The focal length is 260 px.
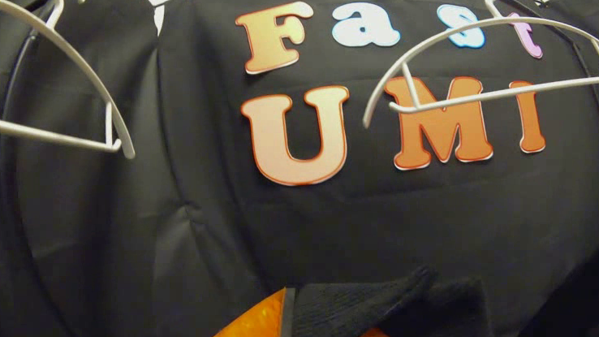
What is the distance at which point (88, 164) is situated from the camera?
19.64 inches

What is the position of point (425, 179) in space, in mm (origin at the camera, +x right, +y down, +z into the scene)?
(384, 39, 726)

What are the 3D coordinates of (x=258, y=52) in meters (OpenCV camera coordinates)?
(-0.142, -0.458, 0.813)

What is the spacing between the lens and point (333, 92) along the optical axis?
0.764m

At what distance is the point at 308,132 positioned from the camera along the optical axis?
794 mm

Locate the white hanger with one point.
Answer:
(494, 68)

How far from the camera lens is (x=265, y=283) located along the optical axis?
2.803 feet

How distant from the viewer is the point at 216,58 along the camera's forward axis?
854mm

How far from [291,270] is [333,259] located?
0.512 feet

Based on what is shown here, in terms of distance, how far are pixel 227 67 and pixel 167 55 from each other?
11.07 inches

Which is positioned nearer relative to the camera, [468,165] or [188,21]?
[468,165]

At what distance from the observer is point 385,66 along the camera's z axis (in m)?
0.742

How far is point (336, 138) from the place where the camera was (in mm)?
766

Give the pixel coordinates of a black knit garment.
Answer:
(364, 316)

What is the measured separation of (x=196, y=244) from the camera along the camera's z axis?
0.764m

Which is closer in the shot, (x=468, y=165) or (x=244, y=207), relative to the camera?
(x=468, y=165)

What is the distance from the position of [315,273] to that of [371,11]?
41.55 inches

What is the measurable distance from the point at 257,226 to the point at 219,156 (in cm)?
30.0
